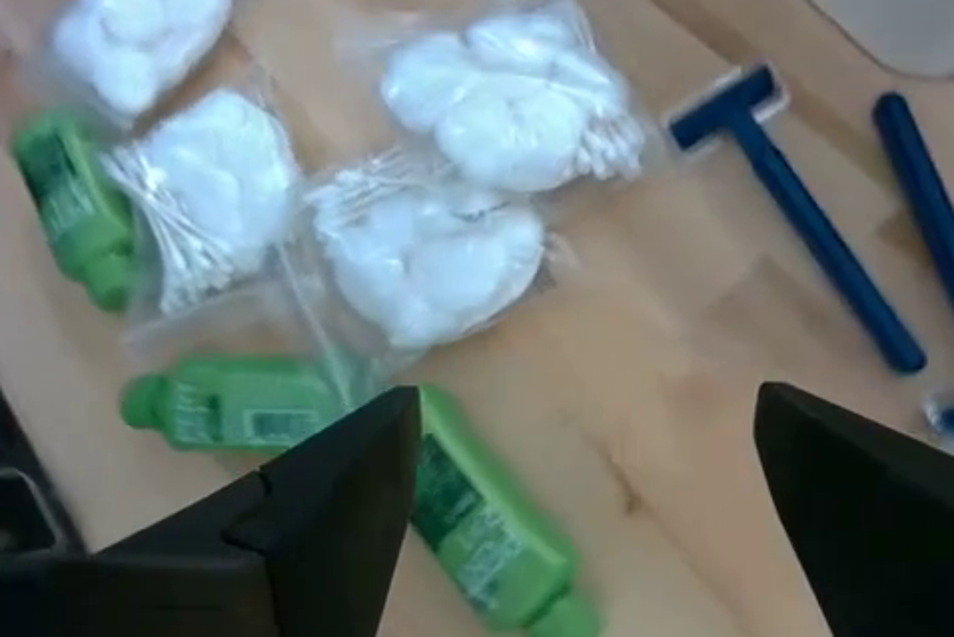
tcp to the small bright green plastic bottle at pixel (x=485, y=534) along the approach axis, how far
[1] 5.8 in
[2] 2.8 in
2
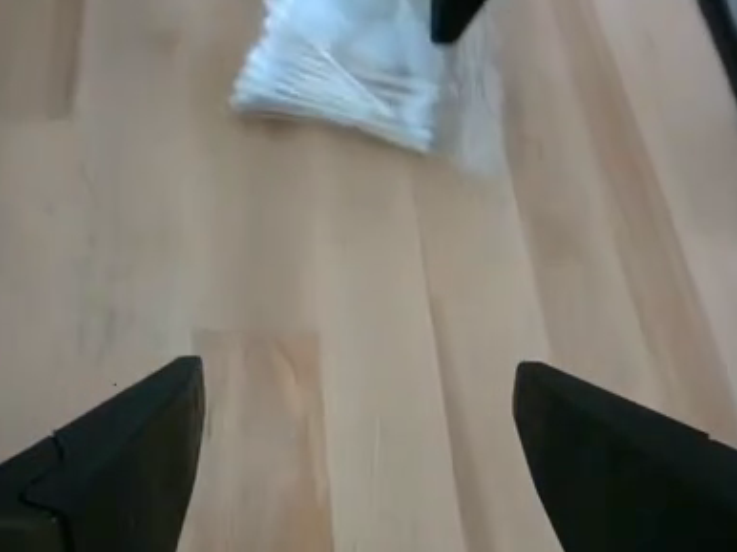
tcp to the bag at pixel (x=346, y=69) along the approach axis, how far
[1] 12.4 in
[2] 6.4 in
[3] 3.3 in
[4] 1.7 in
2
